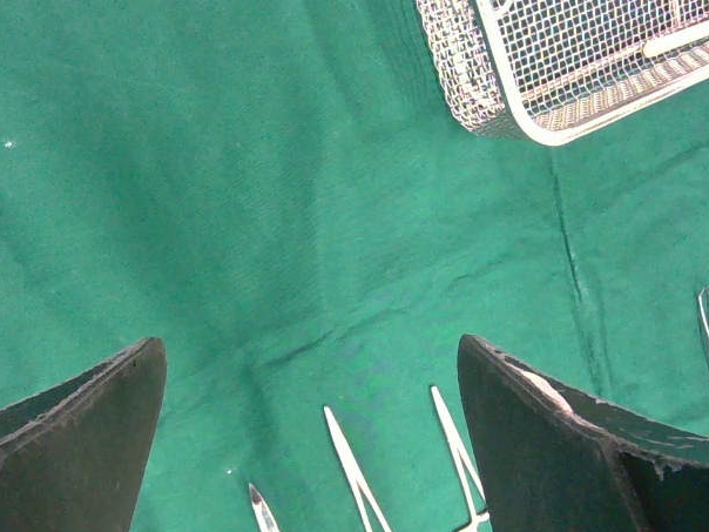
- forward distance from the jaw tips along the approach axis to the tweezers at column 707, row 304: 5.6 inches
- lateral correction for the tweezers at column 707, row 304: right
